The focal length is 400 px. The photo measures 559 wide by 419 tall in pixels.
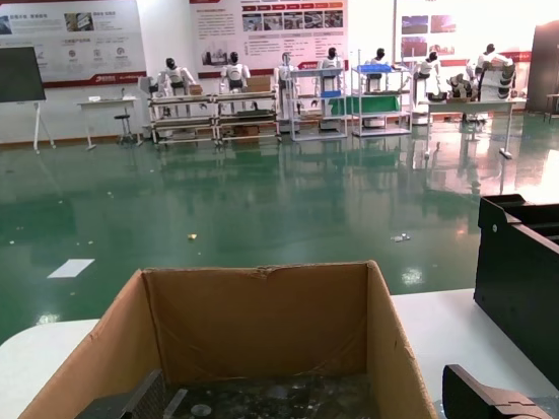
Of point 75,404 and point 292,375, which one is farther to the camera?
point 292,375

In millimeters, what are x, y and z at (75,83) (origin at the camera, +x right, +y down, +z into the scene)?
(-3115, -1923, 6126)

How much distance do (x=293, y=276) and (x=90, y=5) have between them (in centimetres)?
673.7

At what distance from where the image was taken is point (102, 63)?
6.048m

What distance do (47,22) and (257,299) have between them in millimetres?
6913

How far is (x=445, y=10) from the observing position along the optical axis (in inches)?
224.12

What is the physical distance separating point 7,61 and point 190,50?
2.550 metres

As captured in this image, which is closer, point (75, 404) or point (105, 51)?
point (75, 404)

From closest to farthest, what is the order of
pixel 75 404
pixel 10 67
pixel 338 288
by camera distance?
pixel 75 404 < pixel 338 288 < pixel 10 67

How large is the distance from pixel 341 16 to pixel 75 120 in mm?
4392

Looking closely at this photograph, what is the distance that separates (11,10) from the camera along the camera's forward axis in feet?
18.725

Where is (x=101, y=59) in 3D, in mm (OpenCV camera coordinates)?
(-2669, -2259, 6026)

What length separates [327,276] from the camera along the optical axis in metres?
0.411

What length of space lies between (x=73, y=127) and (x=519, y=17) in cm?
691.5

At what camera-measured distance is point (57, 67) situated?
6.016 meters

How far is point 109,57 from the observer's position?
6.018 meters

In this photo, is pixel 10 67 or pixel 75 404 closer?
pixel 75 404

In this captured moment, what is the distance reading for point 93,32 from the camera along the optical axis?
590.0 cm

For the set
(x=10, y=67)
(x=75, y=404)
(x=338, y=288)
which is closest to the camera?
(x=75, y=404)

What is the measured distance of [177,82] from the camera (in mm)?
5998

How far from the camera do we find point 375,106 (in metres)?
5.653

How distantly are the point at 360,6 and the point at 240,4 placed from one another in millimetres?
1777

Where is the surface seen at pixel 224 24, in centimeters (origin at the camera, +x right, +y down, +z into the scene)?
(-82.5, -278.8, 602.3)
